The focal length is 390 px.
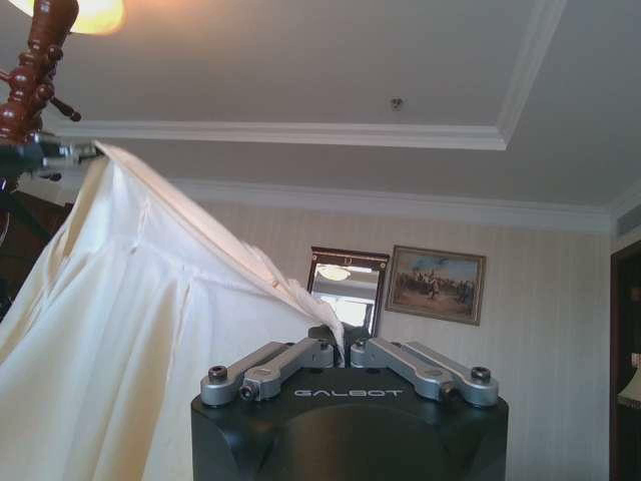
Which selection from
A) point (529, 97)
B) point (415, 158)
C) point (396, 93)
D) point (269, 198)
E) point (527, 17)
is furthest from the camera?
point (269, 198)

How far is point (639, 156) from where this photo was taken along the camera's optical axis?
2491 millimetres

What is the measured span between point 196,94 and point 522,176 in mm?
2549

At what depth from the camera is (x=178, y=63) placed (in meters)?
2.562

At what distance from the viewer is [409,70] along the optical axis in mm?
2250

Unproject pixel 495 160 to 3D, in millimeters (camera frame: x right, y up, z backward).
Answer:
(1316, 603, -2852)

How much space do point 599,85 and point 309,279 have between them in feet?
8.523

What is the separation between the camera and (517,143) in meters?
2.584

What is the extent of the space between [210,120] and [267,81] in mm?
875

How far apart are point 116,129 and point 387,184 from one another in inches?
100.26

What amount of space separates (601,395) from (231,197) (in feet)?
12.390

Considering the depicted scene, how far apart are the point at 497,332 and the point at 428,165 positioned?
59.73 inches

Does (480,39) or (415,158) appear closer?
(480,39)

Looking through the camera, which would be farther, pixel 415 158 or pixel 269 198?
pixel 269 198

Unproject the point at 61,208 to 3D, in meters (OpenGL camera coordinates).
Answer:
(-3.132, 0.425, -4.808)

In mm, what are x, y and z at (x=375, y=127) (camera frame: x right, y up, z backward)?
(445, 860, -2916)

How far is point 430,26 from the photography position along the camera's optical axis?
1.918m

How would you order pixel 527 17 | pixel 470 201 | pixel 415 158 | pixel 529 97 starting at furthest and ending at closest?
1. pixel 470 201
2. pixel 415 158
3. pixel 529 97
4. pixel 527 17

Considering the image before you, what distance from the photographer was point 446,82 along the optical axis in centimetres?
230.2

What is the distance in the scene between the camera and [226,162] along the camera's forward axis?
3.762 metres

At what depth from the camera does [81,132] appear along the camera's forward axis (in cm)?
372.3

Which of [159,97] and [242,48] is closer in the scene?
[242,48]

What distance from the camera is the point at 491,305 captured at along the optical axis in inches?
132.08
